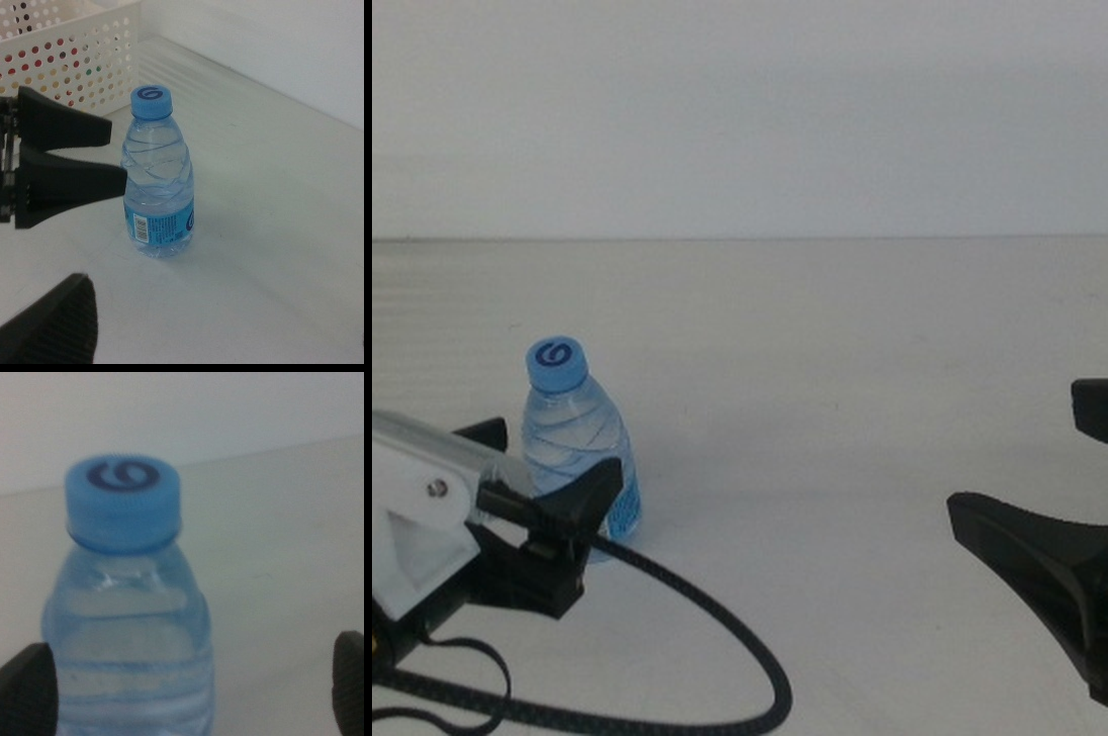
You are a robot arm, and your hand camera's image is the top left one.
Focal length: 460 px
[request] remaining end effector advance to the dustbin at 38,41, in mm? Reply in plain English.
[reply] The approach depth from the fingertips to the dustbin at 38,41 is about 404 millimeters.
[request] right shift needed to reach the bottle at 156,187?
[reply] no
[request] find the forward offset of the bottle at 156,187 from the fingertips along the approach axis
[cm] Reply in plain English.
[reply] Depth-wise, along the approach, the bottle at 156,187 lies in front of the fingers by 25.1 centimeters.
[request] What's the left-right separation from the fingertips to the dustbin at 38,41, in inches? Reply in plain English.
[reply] The horizontal offset in the image from the tool tip to the dustbin at 38,41 is 7.4 inches left.
